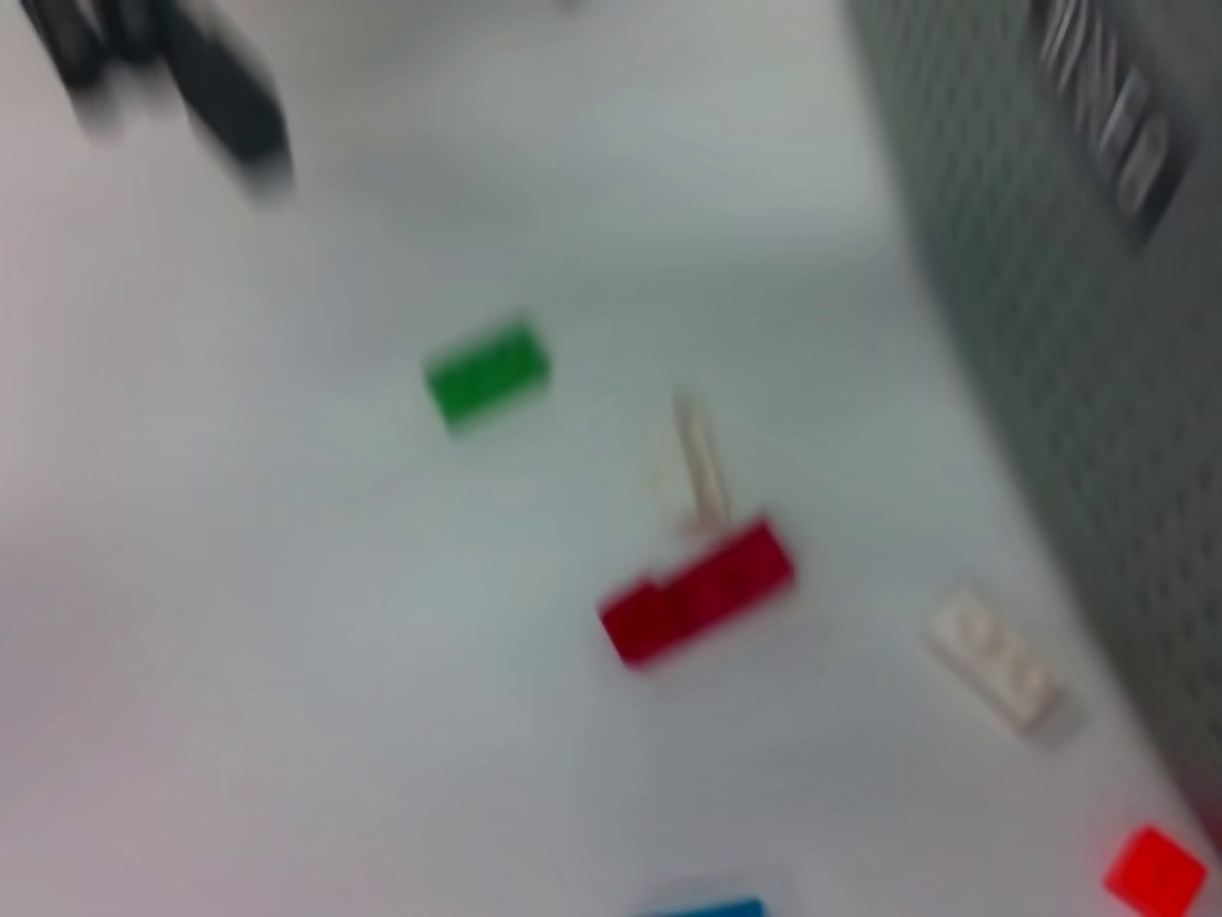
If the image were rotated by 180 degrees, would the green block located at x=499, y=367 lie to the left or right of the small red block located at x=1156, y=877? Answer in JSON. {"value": "right"}
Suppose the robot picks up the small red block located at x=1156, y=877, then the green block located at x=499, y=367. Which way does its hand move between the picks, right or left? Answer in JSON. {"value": "left"}
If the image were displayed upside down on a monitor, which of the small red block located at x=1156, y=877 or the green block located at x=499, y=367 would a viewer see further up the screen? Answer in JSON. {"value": "the small red block"}
